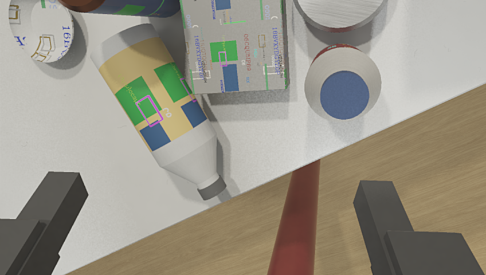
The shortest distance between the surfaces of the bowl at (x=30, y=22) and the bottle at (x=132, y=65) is 0.046 m.
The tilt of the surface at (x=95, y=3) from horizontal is 45 degrees.
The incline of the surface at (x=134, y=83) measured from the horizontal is 12 degrees.
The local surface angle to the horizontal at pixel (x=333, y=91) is 0 degrees.
